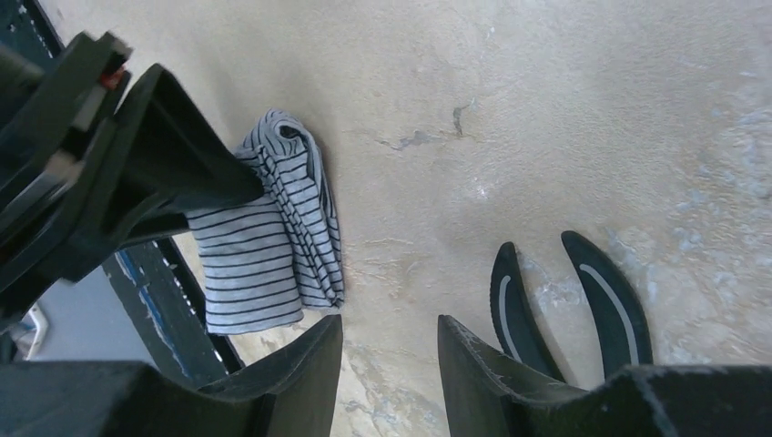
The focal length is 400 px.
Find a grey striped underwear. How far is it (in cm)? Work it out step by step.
Location: (269, 240)
Endpoints: (193, 233), (333, 207)
Size in pixels = √((333 − 193)² + (233 − 207)²) = 142 px
Real size ≈ 7.3 cm
Depth = focal length × real size / size in pixels = 400 × 7.3 / 142 = 20.6 cm
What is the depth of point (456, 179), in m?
0.173
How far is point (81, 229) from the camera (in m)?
0.104
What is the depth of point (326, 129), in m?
0.202
